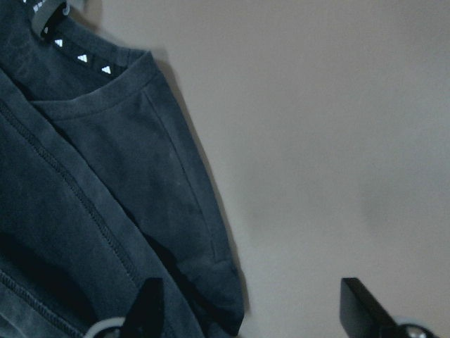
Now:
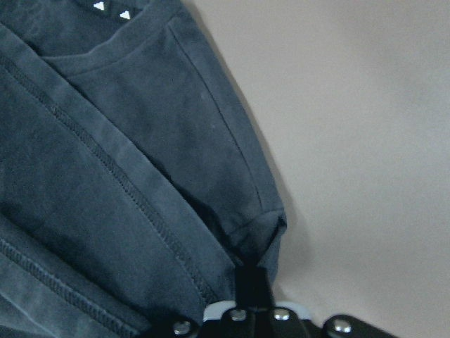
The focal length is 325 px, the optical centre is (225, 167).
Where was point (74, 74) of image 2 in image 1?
[59, 119]
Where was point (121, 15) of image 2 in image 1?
[102, 69]
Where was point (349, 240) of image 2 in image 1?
[281, 290]
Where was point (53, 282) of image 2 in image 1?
[41, 308]
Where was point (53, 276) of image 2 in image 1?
[41, 303]
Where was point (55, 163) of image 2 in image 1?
[42, 200]
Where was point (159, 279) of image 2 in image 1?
[128, 308]
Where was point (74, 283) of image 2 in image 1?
[58, 309]
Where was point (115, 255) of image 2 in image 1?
[92, 285]
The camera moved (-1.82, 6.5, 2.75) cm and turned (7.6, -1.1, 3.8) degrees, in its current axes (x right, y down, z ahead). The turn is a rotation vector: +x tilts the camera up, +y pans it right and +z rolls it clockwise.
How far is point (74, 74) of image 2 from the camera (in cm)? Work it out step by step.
In image 1: (59, 119)
Lens distortion: small
Without the rotation = (59, 119) rotated by (-7.6, 1.1, -3.8) degrees = (67, 173)
Parallax in y = 173 - 74 = 99 px
Pixels from centre = 173 - 167 = 6 px
Depth = (focal length * move down - pixels from centre * move ahead) / parallax = (325 * 6.5 - 6 * 2.75) / 99 = (2112.5 - 16.5) / 99 = 2096 / 99 = 21.2 cm
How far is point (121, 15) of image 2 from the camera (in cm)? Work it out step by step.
In image 1: (102, 69)
Lens distortion: small
Without the rotation = (102, 69) rotated by (-7.6, 1.1, -3.8) degrees = (108, 123)
Parallax in y = 123 - 15 = 108 px
Pixels from centre = 123 - 167 = -44 px
Depth = (focal length * move down - pixels from centre * move ahead) / parallax = (325 * 6.5 - (-44) * 2.75) / 108 = (2112.5 - (-121)) / 108 = 2233.5 / 108 = 20.7 cm
